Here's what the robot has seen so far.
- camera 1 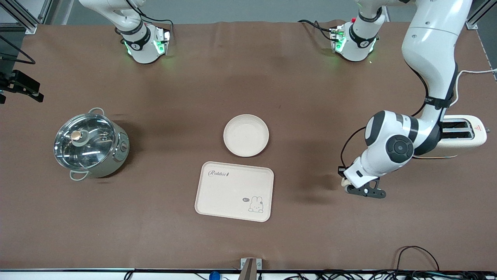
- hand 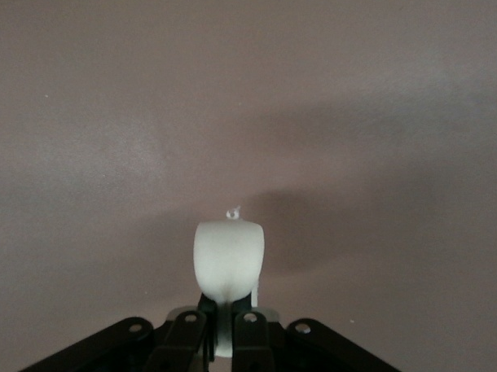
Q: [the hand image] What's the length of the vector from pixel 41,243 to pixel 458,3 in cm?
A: The distance separating pixel 41,243 and pixel 458,3 is roughly 35.1 cm.
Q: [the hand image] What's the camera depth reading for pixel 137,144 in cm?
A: The depth of pixel 137,144 is 23.0 cm.
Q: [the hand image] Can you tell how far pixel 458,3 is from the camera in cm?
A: In camera coordinates, pixel 458,3 has a depth of 22.0 cm.
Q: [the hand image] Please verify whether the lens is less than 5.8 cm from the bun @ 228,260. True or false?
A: false
